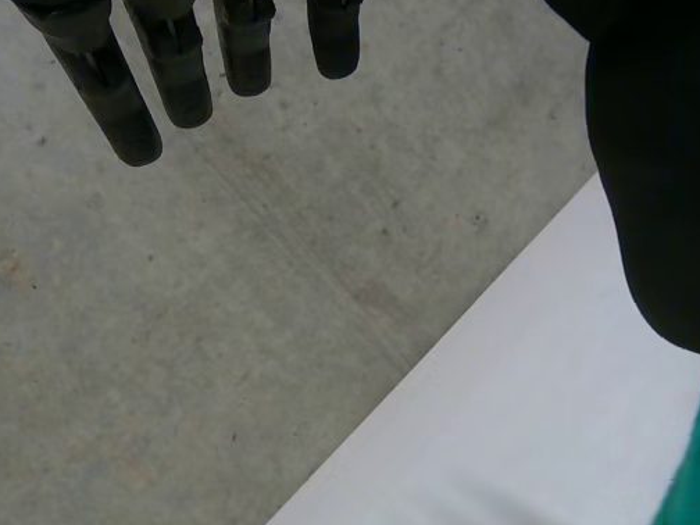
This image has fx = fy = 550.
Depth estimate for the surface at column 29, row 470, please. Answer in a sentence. Looking through the camera, the surface at column 29, row 470 is about 22.5 inches away.
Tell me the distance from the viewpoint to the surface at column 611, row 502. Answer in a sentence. Along the camera's viewing axis, the surface at column 611, row 502 is 11.5 inches out.
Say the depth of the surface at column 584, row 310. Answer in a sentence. The depth at the surface at column 584, row 310 is 19.1 inches.
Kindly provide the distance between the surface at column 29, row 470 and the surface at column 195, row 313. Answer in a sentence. The Euclidean distance from the surface at column 29, row 470 to the surface at column 195, row 313 measures 9.4 inches.
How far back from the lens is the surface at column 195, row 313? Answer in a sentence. The range from the camera to the surface at column 195, row 313 is 25.0 inches.
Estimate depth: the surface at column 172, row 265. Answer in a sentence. The image puts the surface at column 172, row 265 at a depth of 24.9 inches.
